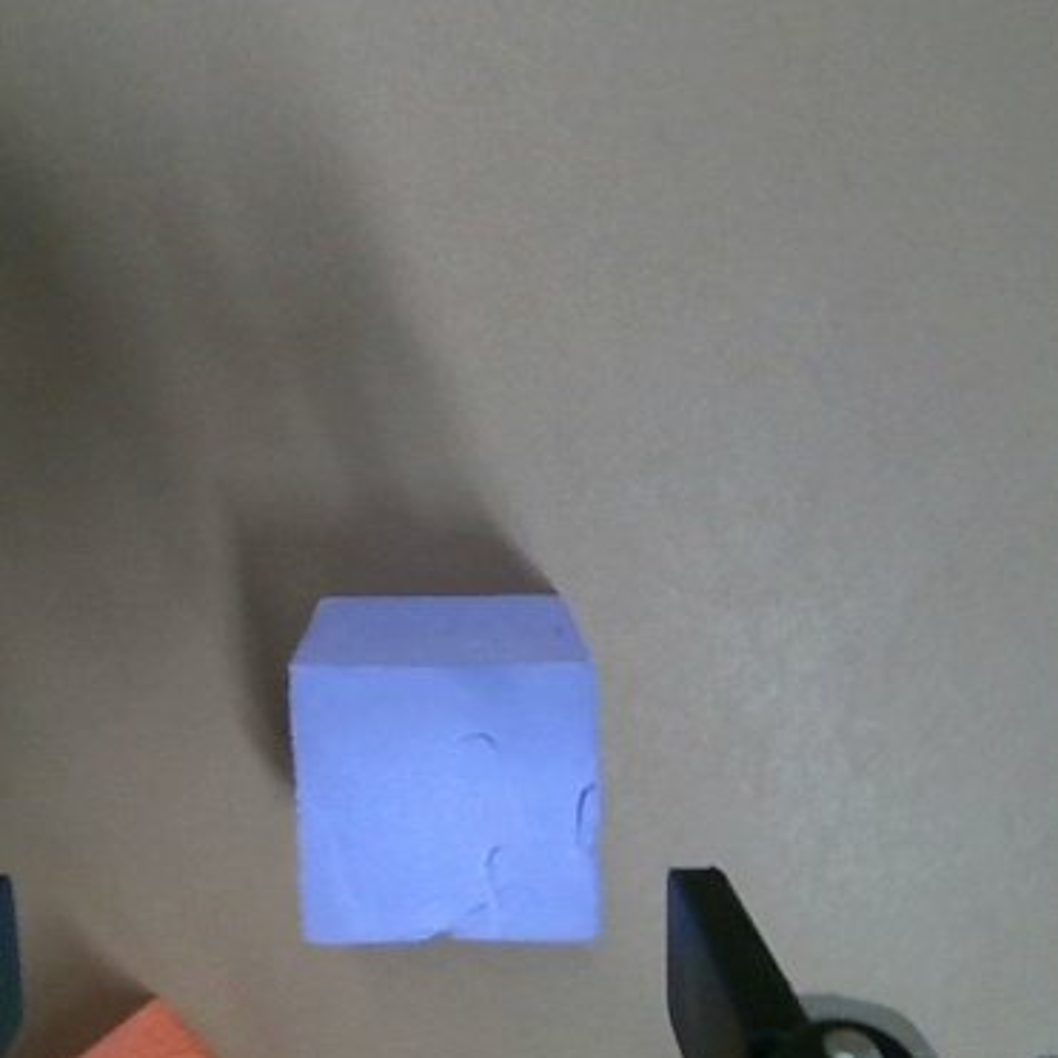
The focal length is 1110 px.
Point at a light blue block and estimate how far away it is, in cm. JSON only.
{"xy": [440, 708], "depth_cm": 21.1}
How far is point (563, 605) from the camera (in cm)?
26.0
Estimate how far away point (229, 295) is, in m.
0.262
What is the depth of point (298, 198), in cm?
25.9
